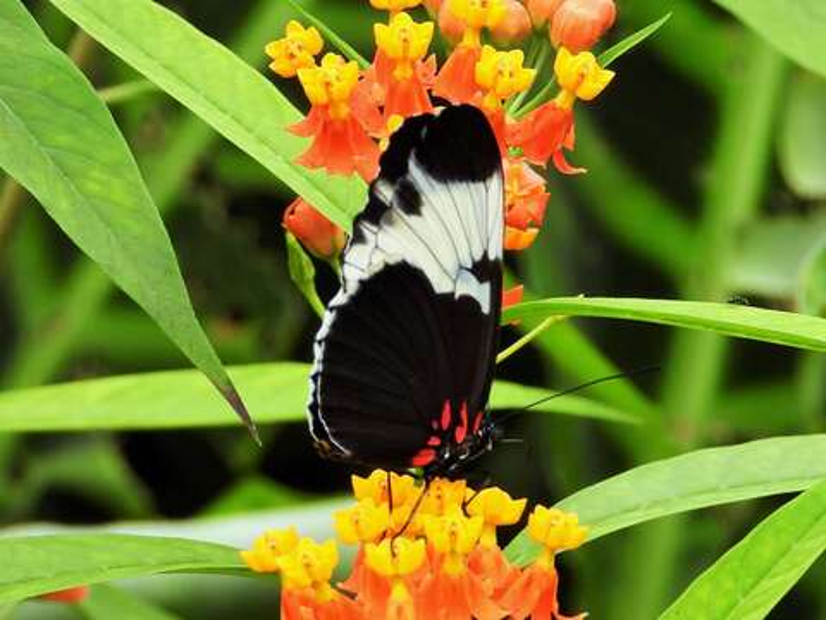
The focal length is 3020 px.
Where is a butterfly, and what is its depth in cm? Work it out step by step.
Position in the image: (419, 305)
Edge pixels: (388, 467), (456, 105)
Size in pixels = √((456 − 388)² + (467 − 105)²) = 368 px
Real size ≈ 4.0 cm
Depth = focal length × real size ÷ size in pixels = 3020 × 4.0 ÷ 368 = 32.8 cm
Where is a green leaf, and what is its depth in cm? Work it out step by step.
Position in the image: (302, 272)
Edge pixels: (286, 231), (319, 316)
Size in pixels = √((319 − 286)² + (316 − 231)²) = 91 px
Real size ≈ 1.0 cm
Depth = focal length × real size ÷ size in pixels = 3020 × 1.0 ÷ 91 = 33.2 cm
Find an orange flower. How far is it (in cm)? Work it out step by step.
Position in the image: (338, 119)
Edge pixels: (326, 55), (350, 173)
Size in pixels = √((350 − 326)² + (173 − 55)²) = 120 px
Real size ≈ 1.3 cm
Depth = focal length × real size ÷ size in pixels = 3020 × 1.3 ÷ 120 = 32.7 cm
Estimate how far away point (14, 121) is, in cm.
29.9
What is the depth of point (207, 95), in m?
0.330
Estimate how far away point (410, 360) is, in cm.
33.1
